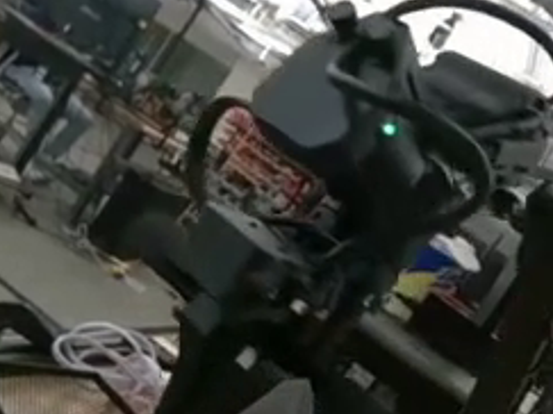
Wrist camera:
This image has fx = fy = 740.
Relative to the surface at (x=492, y=367), how far back does the surface at (x=194, y=35) sit, in meters? Answer in a sentence. Depth difference is 3.87 m.
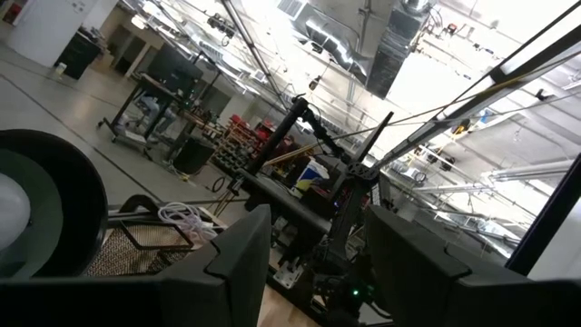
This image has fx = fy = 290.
Relative to the surface at (x=506, y=15), how far back does the surface at (x=492, y=184) sit, in meters? Answer in a sentence. Depth difference is 1.91 m.
